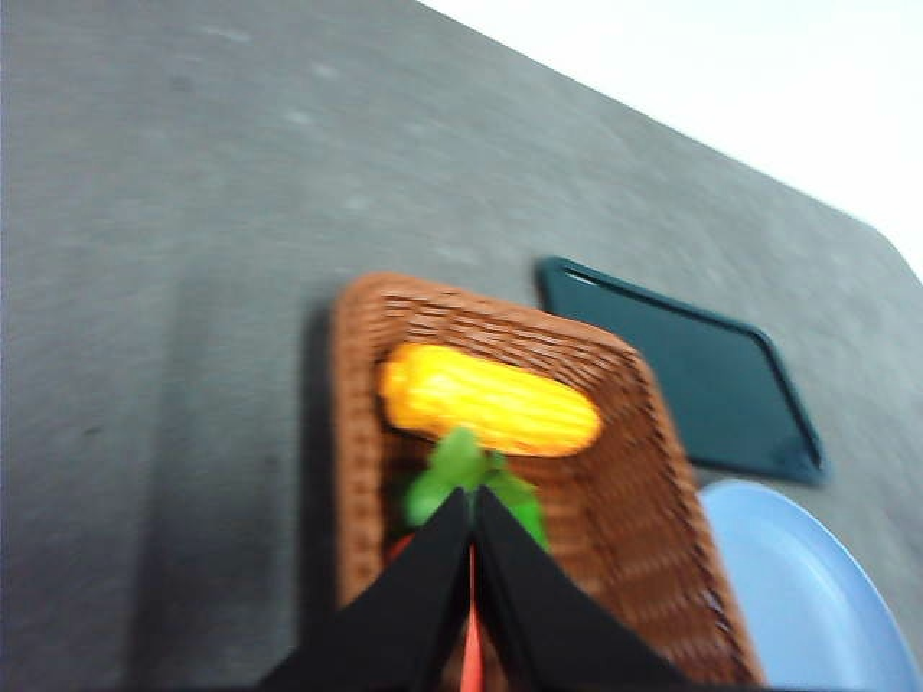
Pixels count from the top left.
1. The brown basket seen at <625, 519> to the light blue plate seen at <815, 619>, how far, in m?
~0.190 meters
